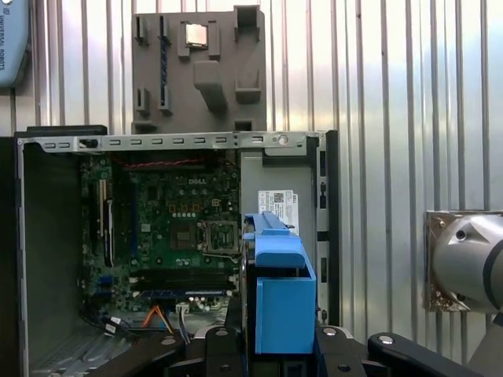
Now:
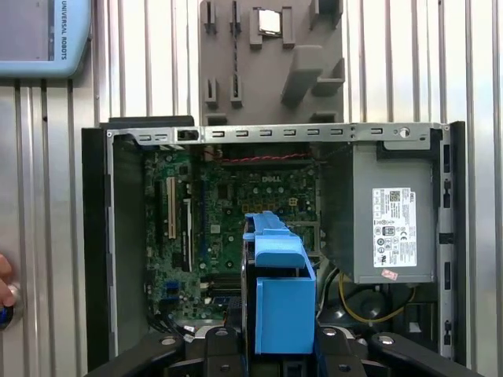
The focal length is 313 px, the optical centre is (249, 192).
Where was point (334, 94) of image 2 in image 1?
[258, 102]
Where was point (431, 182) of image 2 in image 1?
[312, 185]
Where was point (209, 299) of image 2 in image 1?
[137, 293]
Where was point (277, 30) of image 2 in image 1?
[204, 42]
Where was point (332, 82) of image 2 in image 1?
[249, 91]
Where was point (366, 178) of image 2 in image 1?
[252, 182]
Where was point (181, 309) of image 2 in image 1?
[115, 303]
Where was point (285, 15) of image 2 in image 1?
[211, 28]
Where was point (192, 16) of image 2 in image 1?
[127, 29]
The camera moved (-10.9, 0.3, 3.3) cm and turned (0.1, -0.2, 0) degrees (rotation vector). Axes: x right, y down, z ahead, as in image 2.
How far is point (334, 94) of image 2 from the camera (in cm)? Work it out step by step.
In image 1: (258, 102)
Lens distortion: small
Without the rotation = (258, 102) rotated by (-0.1, 0.2, 0) degrees = (259, 103)
Parallax in x = 259 - 334 = -75 px
Pixels from centre = 259 - 249 = 10 px
Depth = (focal length · move right - pixels from centre · move ahead) / parallax = (313 · (-10.9) - 10 · 3.3) / (-75) = (-3411.7 - 33) / (-75) = -3444.7 / (-75) = 45.9 cm
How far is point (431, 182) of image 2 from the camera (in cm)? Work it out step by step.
In image 1: (312, 185)
Lens distortion: small
Without the rotation = (312, 185) rotated by (-0.1, 0.2, 0) degrees = (313, 186)
Parallax in x = 313 - 431 = -118 px
Pixels from centre = 313 - 249 = 64 px
Depth = (focal length · move right - pixels from centre · move ahead) / parallax = (313 · (-10.9) - 64 · 3.3) / (-118) = (-3411.7 - 211.2) / (-118) = -3622.9 / (-118) = 30.7 cm
